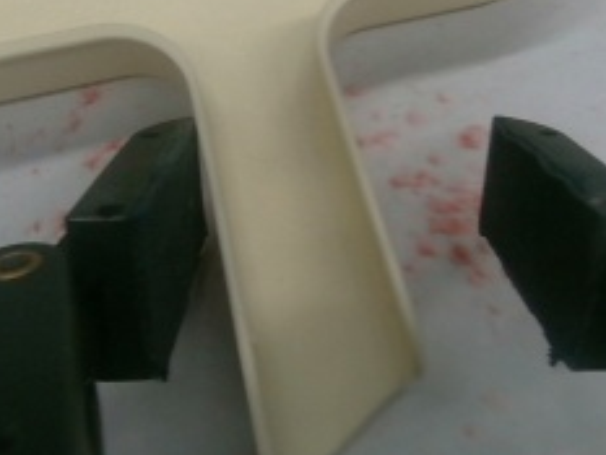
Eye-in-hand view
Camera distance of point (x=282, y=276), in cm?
9.9 cm
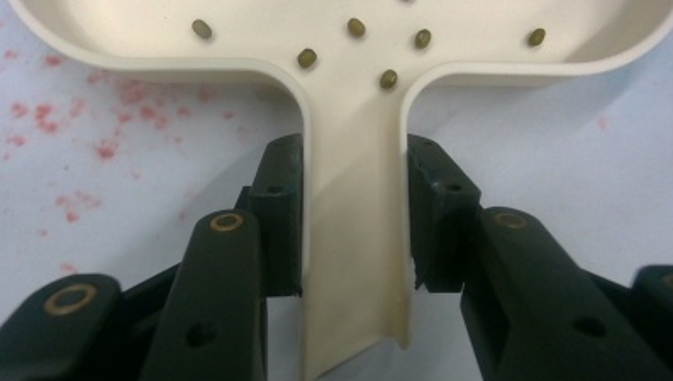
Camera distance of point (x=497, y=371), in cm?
6.2 cm
